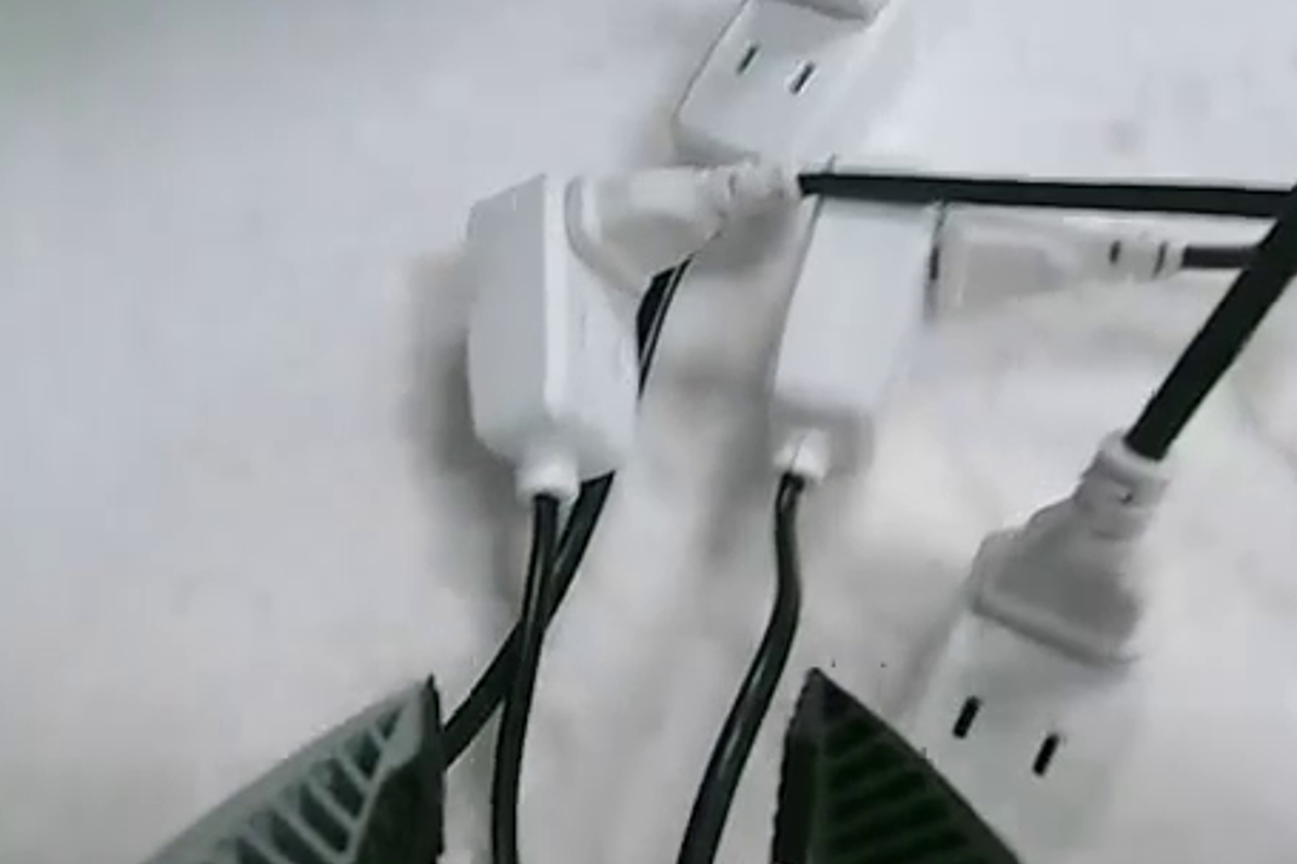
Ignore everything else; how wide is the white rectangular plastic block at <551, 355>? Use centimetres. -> About 2.8 centimetres across.
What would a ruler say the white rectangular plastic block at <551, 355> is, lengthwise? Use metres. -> I make the white rectangular plastic block at <551, 355> about 0.048 metres.
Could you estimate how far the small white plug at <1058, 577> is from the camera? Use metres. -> Maybe 0.172 metres.
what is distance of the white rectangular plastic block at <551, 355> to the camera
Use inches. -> 7.9 inches or so.
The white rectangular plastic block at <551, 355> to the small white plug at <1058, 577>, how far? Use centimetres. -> I get 7.9 centimetres.
